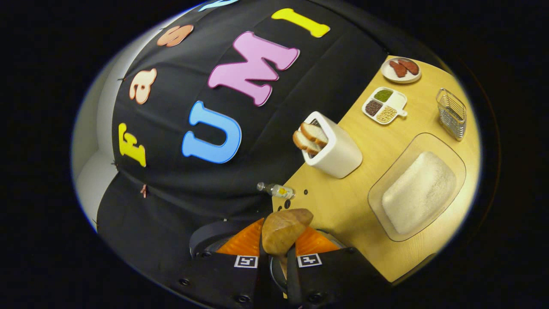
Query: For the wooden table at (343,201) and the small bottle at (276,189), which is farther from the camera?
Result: the small bottle
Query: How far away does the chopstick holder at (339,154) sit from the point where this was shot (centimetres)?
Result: 33.4 centimetres
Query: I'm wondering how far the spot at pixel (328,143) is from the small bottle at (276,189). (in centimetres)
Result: 36.3 centimetres
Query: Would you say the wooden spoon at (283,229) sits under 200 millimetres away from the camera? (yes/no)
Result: yes
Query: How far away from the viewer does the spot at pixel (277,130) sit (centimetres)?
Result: 61.6 centimetres
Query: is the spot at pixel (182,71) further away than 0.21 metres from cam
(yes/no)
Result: yes
